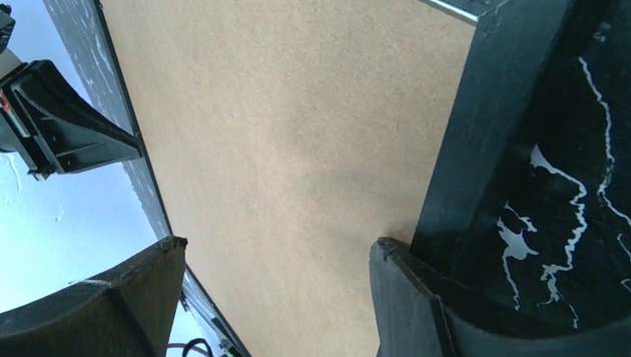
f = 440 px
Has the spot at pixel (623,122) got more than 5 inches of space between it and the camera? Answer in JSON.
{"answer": false}
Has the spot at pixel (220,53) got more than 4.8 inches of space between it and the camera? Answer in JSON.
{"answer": true}
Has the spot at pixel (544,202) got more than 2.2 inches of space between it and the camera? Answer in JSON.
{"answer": true}
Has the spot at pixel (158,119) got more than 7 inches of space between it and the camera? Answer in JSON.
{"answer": true}
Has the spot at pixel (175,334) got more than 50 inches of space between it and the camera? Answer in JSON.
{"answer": false}
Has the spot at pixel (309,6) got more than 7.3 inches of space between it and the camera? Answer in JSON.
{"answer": false}
